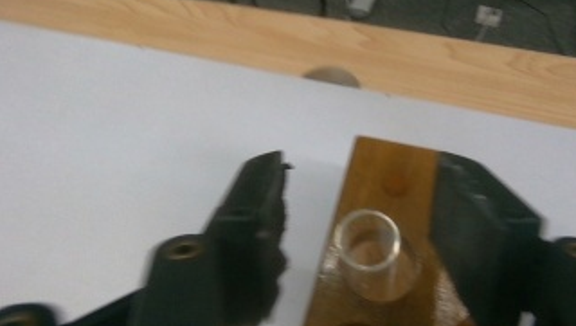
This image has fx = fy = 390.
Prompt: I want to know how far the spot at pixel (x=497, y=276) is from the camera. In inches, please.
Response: 2.7 inches

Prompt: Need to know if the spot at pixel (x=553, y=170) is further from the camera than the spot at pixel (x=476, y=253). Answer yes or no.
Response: Yes

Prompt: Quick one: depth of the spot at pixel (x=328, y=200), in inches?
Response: 8.8 inches

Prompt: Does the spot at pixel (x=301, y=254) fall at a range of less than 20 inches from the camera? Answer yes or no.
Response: Yes

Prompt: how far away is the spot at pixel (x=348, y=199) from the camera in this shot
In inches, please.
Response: 5.0 inches

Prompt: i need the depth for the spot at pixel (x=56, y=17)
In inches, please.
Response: 15.5 inches

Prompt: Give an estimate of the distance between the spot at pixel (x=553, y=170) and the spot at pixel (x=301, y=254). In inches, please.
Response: 6.2 inches

